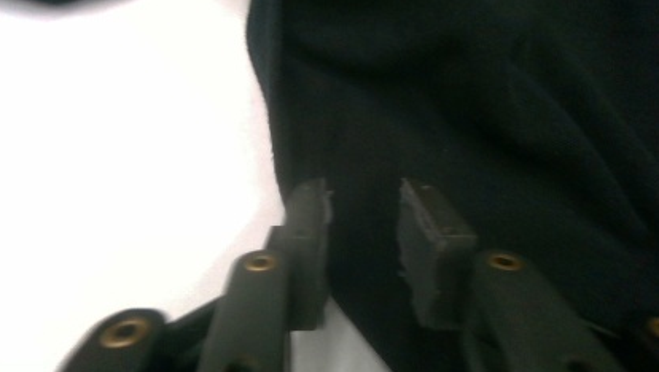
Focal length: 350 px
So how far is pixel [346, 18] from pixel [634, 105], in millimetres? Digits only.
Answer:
152
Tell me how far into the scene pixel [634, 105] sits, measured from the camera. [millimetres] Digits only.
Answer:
174
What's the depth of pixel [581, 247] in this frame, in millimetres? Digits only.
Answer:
140
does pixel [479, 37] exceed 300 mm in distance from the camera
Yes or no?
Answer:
no
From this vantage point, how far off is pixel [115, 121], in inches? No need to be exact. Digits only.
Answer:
6
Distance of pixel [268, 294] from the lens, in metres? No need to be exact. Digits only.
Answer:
0.06
